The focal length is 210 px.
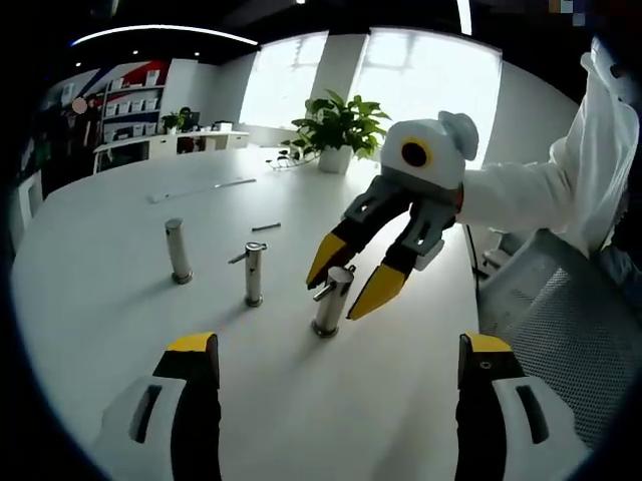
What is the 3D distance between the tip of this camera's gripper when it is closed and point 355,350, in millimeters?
65

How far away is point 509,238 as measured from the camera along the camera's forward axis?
1.501m

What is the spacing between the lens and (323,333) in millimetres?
174

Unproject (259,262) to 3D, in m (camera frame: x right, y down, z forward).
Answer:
(-0.061, 0.014, 0.166)

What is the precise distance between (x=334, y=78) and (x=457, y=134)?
116.82 inches

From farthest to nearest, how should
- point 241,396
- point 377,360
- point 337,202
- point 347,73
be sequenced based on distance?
1. point 347,73
2. point 337,202
3. point 377,360
4. point 241,396

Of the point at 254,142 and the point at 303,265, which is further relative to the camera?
the point at 254,142

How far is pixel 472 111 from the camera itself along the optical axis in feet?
5.329

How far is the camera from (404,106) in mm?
2003

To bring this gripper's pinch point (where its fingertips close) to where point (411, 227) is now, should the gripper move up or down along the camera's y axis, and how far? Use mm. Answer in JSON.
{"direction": "up", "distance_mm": 73}

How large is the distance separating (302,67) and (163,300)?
3.698 meters

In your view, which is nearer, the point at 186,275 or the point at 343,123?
the point at 186,275

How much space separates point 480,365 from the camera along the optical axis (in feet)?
0.212

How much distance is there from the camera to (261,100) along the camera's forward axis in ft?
9.974

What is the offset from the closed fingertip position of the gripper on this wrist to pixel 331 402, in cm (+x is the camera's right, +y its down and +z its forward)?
(-0.6, 5.5, 0.7)

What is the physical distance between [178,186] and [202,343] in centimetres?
48.1

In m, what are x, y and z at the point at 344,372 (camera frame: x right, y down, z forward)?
(0.008, 0.101, 0.148)

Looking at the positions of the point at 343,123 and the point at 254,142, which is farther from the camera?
the point at 254,142

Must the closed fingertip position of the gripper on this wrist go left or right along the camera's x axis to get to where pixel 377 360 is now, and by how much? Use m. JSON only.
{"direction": "right", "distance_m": 0.034}

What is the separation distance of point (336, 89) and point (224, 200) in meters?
2.720

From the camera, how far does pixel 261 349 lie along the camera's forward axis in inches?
5.86

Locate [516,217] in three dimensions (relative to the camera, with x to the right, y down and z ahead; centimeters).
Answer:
(22.9, -3.4, 19.4)

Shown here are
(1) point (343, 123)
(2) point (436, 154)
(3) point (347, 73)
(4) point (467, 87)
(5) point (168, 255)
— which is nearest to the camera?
(2) point (436, 154)

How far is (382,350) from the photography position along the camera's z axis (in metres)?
0.174

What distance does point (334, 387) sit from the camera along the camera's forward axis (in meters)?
0.134

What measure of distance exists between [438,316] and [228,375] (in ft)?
0.766

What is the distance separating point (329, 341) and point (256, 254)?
0.318ft
